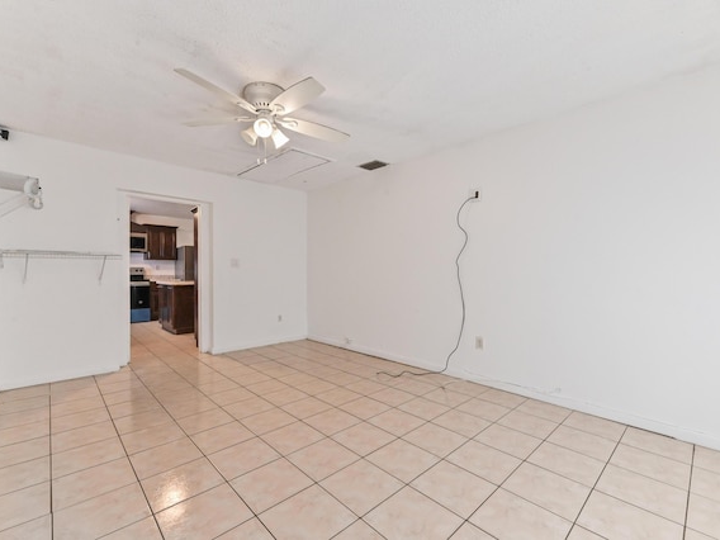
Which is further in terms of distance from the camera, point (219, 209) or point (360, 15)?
point (219, 209)

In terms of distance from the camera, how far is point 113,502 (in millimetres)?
1634

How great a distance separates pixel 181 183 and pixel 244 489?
12.1 ft

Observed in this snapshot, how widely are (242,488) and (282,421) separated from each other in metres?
0.77

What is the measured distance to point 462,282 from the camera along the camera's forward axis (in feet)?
11.5

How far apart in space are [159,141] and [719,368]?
16.2 feet

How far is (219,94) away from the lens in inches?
81.4

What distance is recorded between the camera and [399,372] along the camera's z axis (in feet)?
12.4

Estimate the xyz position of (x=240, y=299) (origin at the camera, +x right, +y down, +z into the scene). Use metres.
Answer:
(-1.70, 0.42, 4.75)

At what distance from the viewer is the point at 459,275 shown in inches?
139

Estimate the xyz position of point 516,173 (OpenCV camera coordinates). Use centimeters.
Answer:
(146, -90, 312)

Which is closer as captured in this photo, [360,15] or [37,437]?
[360,15]

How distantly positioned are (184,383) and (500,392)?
3093mm

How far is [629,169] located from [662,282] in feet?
2.82

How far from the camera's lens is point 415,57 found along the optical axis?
81.5 inches

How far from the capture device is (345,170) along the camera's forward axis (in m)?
4.40

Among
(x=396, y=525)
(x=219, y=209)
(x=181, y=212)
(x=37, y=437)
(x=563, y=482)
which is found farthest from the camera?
(x=181, y=212)

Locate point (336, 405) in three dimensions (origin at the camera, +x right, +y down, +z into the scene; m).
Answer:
(-0.20, 1.15, 2.84)

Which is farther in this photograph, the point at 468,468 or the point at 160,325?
the point at 160,325

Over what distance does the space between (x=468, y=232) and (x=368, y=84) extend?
1.79 m

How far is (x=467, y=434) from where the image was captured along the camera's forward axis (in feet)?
7.71

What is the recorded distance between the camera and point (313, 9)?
5.58 feet

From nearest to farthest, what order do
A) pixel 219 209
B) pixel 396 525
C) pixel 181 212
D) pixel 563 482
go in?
pixel 396 525
pixel 563 482
pixel 219 209
pixel 181 212
